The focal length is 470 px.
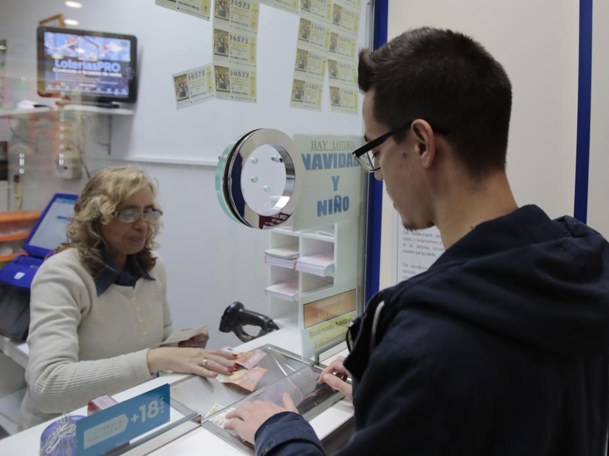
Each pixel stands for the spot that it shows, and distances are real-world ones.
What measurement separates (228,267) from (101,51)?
3.41 feet

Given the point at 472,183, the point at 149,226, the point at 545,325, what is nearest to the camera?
the point at 545,325

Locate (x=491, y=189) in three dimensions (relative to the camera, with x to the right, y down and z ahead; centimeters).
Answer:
(29, -6, 75)

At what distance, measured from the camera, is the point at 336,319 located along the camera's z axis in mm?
1551

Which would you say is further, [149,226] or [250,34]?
[149,226]

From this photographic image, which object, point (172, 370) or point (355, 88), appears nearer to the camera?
point (172, 370)

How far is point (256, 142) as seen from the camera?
45.9 inches

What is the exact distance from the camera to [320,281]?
64.1 inches

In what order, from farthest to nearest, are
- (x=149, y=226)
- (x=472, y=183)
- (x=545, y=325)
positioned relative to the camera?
1. (x=149, y=226)
2. (x=472, y=183)
3. (x=545, y=325)

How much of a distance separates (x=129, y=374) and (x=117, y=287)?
32cm

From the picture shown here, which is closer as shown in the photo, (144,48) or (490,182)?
(490,182)

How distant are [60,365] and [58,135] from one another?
995mm

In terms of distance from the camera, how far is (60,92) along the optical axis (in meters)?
1.89

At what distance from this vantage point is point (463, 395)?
54 cm

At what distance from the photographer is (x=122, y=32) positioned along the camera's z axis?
181cm

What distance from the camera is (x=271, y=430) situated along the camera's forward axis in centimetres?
85

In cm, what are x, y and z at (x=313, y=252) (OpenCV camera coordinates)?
(3, 9, 164)

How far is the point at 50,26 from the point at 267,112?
971 millimetres

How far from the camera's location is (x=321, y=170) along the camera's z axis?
4.71 feet

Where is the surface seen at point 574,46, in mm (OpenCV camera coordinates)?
(776, -522, 1363)

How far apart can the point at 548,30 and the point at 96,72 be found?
5.36 ft

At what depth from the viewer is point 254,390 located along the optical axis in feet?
4.05

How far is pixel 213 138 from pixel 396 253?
0.87 m
